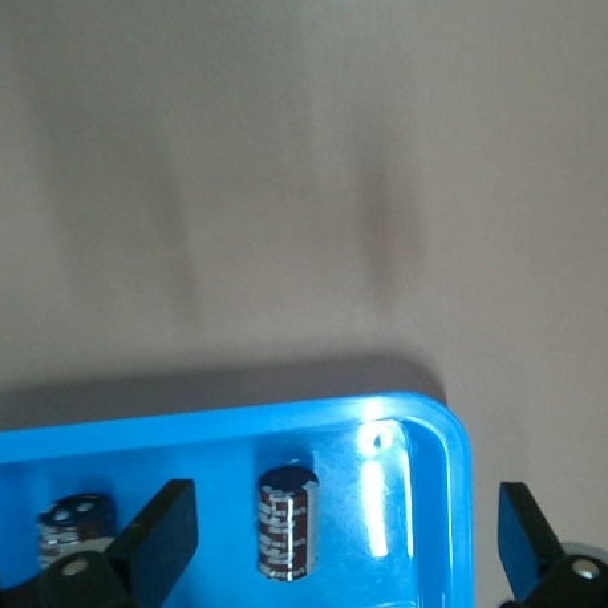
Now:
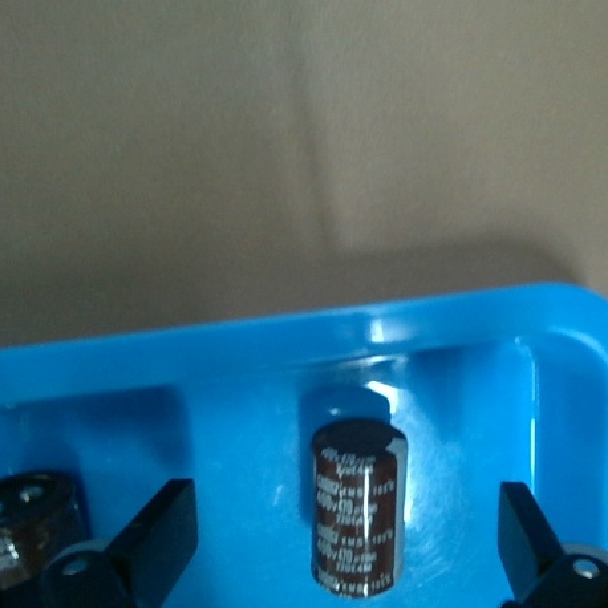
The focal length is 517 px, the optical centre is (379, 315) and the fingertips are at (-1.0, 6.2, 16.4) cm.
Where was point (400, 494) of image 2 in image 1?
[311, 516]
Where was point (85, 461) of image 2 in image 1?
[117, 489]
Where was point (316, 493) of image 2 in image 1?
[258, 513]
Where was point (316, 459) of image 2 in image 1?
[259, 492]
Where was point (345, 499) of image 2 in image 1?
[275, 517]
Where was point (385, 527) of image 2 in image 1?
[300, 536]
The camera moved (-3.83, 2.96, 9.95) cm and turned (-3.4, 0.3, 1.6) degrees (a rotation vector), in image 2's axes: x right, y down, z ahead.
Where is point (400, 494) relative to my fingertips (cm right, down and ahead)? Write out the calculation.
Match in image 1: (311, 516)
Lens distortion: small
Without the rotation = (311, 516) rotated by (3.4, -0.3, -1.6) degrees = (315, 483)
Disparity in x = 315 - 400 = -85 px
Pixels from centre = 315 - 379 = -64 px
Depth = (focal length · move right - pixels from centre · move ahead) / disparity = (517 · (-3.83) - (-64) · 9.95) / (-85) = (-1980.11 - (-636.8)) / (-85) = -1343.31 / (-85) = 15.8 cm
Right of the camera = (x - centre x) · depth / focal length = (400 - 379) · 15.8 / 517 = 0.6 cm
Down from the camera = (y - centre y) · depth / focal length = (494 - 315) · 15.8 / 517 = 5.5 cm
Offset = (right, down, depth) - fingertips = (0.6, 5.5, 15.8) - (-1.0, 6.2, 16.4) = (1.6, -0.7, -0.6) cm
Would the fingertips close on that exact spot? yes
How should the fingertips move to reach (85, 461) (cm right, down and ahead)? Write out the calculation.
Match in image 1: (117, 489)
Lens distortion: small
Without the rotation = (117, 489) rotated by (3.4, -0.3, -1.6) degrees = (123, 463)
Disparity in x = 123 - 85 = 38 px
Pixels from centre = 123 - 379 = -256 px
Depth = (focal length · move right - pixels from centre · move ahead) / disparity = (517 · (-3.83) - (-256) · 9.95) / 38 = (-1980.11 - (-2547.2)) / 38 = 567.09 / 38 = 14.9 cm
Right of the camera = (x - centre x) · depth / focal length = (85 - 379) · 14.9 / 517 = -8.5 cm
Down from the camera = (y - centre y) · depth / focal length = (461 - 315) · 14.9 / 517 = 4.2 cm
Offset = (right, down, depth) - fingertips = (-8.5, 4.2, 14.9) - (-1.0, 6.2, 16.4) = (-7.5, -2.0, -1.5) cm
Would the fingertips close on that exact spot? no
